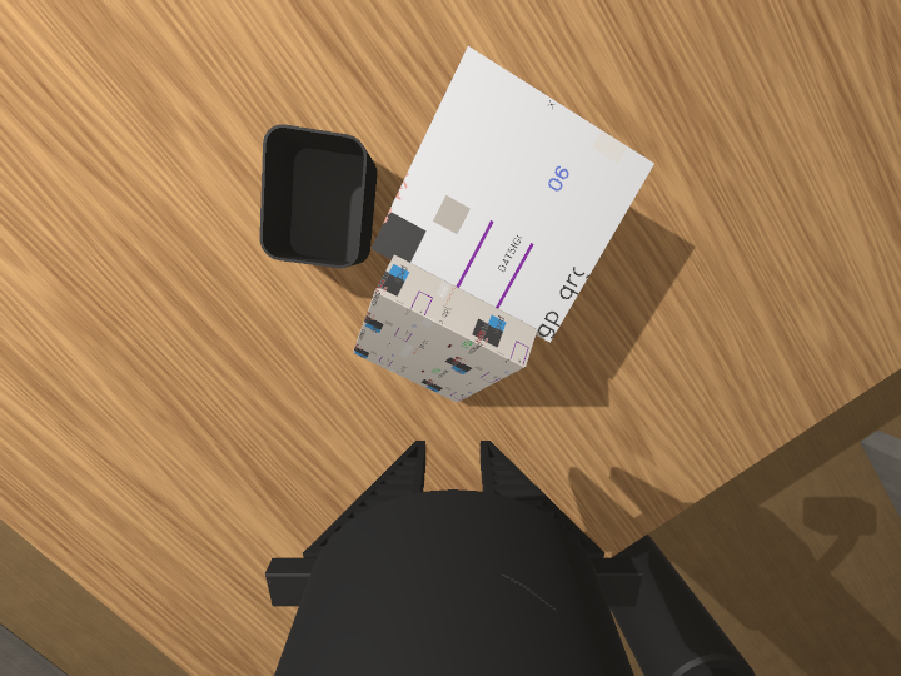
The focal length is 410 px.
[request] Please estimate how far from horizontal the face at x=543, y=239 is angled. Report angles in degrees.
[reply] 0°
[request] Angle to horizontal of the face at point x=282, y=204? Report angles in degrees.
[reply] 90°
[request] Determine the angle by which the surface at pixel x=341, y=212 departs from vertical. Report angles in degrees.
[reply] 90°
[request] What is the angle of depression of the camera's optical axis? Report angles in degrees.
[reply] 77°
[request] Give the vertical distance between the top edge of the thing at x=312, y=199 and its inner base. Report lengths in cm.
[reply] 4.9 cm
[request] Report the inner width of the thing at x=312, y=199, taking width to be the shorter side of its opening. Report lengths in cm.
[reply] 5.2 cm
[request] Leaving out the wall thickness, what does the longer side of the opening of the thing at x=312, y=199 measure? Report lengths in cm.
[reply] 6.9 cm
